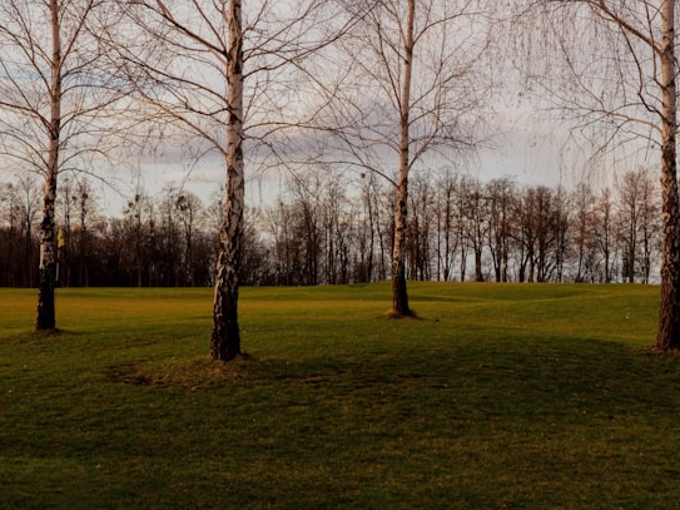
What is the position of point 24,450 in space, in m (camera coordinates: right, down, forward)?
(-3.81, 2.37, 9.20)

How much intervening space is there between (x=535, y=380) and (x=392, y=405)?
2924 mm

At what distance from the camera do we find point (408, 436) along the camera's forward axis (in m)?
9.66

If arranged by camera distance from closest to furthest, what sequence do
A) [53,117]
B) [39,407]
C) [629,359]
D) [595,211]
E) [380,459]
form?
1. [380,459]
2. [39,407]
3. [629,359]
4. [53,117]
5. [595,211]

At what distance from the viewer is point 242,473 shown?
831 cm

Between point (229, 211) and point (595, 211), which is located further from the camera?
point (595, 211)

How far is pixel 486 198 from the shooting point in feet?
239

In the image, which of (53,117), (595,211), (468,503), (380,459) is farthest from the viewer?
(595,211)

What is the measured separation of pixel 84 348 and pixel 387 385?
7.38m

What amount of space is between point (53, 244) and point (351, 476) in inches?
478

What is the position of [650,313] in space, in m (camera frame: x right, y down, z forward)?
(11.01, 2.09, 25.13)

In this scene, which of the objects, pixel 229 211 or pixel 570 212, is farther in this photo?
pixel 570 212

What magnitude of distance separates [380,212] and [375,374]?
64.1 m

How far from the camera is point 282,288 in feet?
164

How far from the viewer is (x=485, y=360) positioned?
13547 mm

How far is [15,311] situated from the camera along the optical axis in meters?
28.5

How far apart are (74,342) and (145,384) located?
16.9ft

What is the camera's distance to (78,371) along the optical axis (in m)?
13.4

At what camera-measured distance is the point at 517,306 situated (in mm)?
28534

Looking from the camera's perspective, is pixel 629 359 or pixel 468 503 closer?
pixel 468 503

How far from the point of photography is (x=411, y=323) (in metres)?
19.1

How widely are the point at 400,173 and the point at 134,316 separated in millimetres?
10427

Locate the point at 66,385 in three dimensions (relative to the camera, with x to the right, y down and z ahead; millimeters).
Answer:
(-4439, 2135, 12347)
